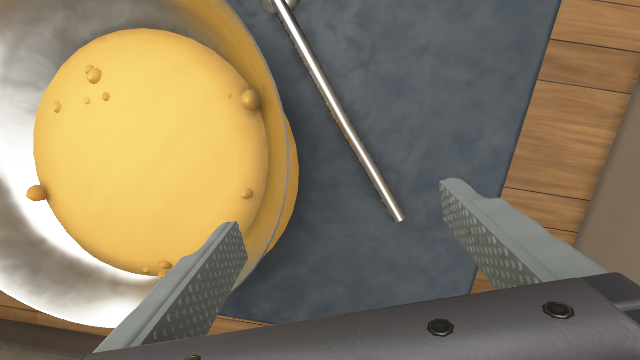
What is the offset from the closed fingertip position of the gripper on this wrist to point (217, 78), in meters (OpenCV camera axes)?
(-0.140, -0.152, 0.241)

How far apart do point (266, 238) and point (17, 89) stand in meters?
0.409

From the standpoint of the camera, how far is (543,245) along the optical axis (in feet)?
0.320

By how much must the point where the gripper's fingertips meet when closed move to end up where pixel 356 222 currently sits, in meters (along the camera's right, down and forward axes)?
(0.047, 0.043, 0.337)

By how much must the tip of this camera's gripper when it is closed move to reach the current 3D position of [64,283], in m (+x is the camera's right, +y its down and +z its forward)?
(-0.377, 0.126, 0.297)

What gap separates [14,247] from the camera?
47.5 centimetres

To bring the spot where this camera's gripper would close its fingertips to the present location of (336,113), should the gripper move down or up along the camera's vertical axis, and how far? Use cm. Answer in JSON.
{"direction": "up", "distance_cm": 11.3}

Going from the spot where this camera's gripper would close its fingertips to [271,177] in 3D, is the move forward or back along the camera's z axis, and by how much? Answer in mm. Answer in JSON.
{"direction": "forward", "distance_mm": 254}

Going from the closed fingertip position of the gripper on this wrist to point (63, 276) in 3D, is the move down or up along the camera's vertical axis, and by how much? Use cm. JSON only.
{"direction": "down", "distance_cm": 11.8}

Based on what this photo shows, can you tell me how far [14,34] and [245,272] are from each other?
431mm

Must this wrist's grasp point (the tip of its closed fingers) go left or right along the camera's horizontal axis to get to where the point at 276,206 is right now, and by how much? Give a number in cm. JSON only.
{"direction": "left", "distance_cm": 6.3}

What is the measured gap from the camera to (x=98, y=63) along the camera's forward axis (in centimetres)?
42.6

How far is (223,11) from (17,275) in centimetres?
45.4

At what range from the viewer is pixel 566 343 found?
53mm

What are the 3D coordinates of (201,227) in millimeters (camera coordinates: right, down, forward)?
(-161, 65, 456)

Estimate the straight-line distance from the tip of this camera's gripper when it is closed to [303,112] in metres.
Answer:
0.322

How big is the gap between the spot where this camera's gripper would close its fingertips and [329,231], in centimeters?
34.8

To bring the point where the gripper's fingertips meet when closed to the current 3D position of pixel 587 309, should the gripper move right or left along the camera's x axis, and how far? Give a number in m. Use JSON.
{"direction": "right", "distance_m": 0.037}

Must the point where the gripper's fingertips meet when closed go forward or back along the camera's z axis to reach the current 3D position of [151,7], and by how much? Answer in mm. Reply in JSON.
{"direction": "forward", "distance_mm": 238}

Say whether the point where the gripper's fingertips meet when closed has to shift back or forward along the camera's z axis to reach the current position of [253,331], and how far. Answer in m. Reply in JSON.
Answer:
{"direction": "back", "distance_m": 0.110}
